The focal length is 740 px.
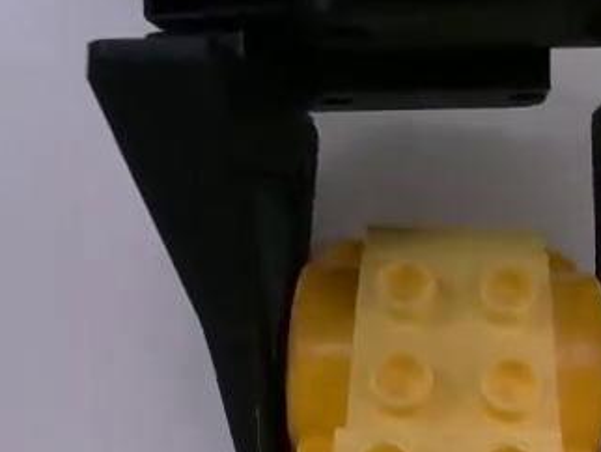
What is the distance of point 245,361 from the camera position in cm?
12.2

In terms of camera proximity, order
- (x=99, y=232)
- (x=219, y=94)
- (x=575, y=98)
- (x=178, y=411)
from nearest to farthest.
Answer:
(x=219, y=94) < (x=178, y=411) < (x=99, y=232) < (x=575, y=98)

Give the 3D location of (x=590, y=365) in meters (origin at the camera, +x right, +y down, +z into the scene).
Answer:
(0.046, 0.022, 0.111)

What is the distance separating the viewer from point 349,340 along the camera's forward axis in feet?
0.399

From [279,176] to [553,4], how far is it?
0.054 meters

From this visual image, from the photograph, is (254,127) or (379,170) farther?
(379,170)

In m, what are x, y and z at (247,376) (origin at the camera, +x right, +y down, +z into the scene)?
(-0.009, 0.025, 0.123)

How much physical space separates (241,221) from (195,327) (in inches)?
2.28

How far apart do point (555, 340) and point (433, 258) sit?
0.080 feet

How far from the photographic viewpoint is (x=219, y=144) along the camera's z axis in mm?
108

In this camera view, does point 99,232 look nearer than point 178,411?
No

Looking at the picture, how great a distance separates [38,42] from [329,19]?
0.140m

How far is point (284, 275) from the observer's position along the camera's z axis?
128mm

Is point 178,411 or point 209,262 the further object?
point 178,411

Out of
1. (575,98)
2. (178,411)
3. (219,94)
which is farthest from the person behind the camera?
(575,98)

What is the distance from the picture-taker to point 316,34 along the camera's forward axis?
11.4 centimetres

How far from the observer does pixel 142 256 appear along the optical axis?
6.92 inches

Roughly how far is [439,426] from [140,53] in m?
0.067

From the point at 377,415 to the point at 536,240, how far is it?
1.73 inches

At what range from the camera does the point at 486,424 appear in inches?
4.07

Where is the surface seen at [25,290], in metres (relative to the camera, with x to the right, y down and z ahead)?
(-0.060, 0.015, 0.172)

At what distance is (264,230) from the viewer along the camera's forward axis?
0.117 m

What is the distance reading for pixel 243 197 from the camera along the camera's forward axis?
0.112m
